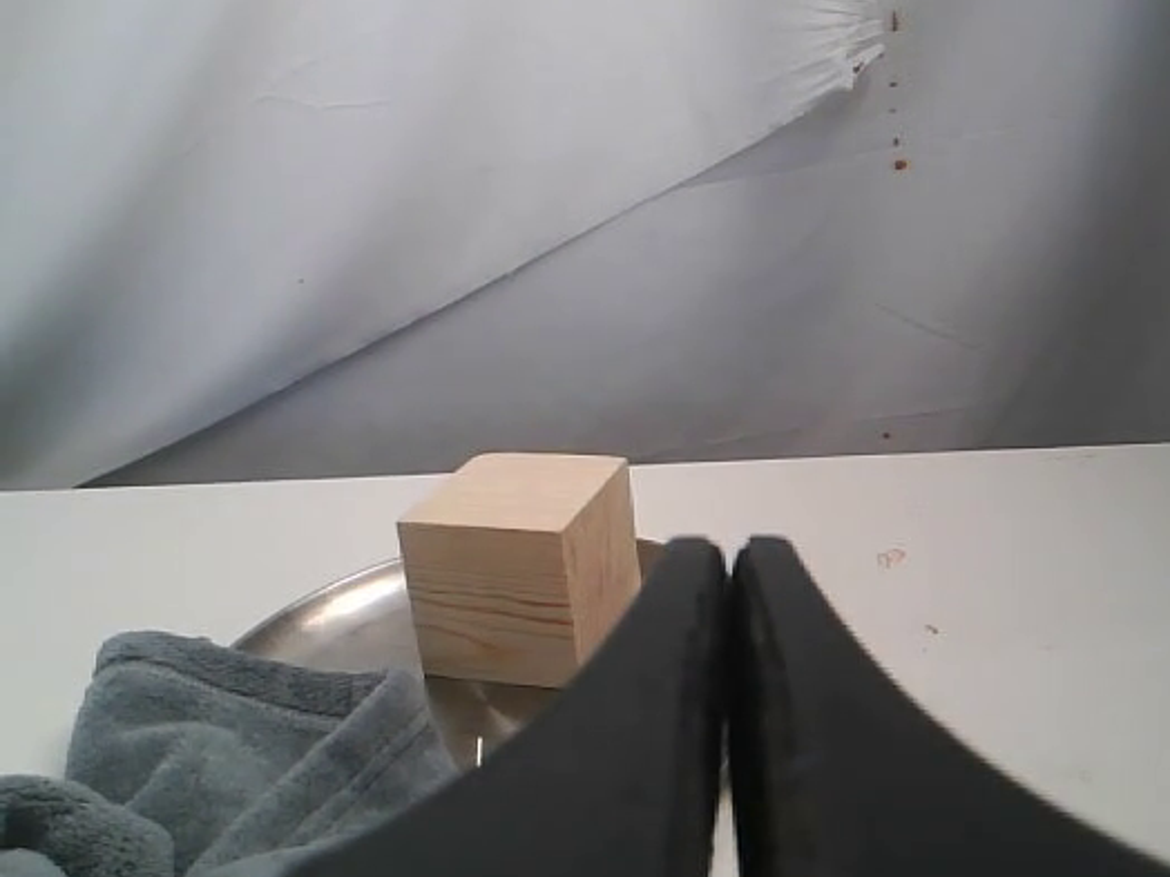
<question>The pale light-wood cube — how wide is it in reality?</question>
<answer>4.5 inches</answer>
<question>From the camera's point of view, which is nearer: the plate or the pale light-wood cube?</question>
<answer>The pale light-wood cube</answer>
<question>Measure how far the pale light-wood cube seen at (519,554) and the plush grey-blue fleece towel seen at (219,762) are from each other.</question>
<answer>5.4 inches</answer>
